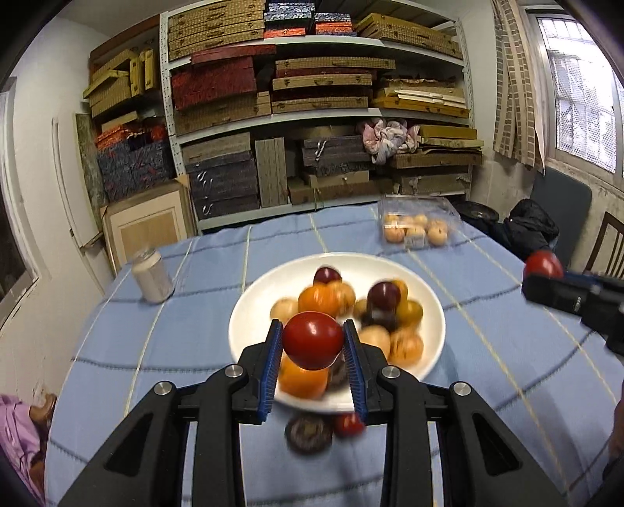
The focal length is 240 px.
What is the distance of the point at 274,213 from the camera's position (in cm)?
136.6

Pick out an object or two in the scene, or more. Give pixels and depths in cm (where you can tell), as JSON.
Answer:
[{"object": "white plate", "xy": [254, 308], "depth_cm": 31.2}, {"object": "blue checked tablecloth", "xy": [195, 273], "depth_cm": 44.6}, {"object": "small red fruit", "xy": [348, 424], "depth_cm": 17.0}, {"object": "white can", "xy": [153, 276], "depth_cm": 34.7}, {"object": "red tomato", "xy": [312, 340], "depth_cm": 10.6}, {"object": "dark chair", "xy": [595, 246]}]

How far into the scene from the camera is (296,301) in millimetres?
289

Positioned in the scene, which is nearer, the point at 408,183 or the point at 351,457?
the point at 351,457

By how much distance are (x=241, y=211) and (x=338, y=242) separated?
1003 millimetres

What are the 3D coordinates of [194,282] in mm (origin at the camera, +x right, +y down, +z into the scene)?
(-230, 32, 422)

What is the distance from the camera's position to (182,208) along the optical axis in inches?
44.68

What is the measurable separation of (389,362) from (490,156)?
173.5cm

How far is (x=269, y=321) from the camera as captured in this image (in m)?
0.306

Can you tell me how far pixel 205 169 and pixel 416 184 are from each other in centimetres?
122.7

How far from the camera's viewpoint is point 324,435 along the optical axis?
0.168m

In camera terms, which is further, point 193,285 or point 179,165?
point 179,165

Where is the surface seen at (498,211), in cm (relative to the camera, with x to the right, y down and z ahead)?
(130.1, -37.6, 128.8)

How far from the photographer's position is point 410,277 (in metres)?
0.322

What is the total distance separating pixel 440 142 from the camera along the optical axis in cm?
115.8

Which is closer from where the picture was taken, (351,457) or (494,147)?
(351,457)

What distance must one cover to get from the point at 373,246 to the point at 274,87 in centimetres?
106.2

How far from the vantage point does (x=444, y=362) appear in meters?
0.232
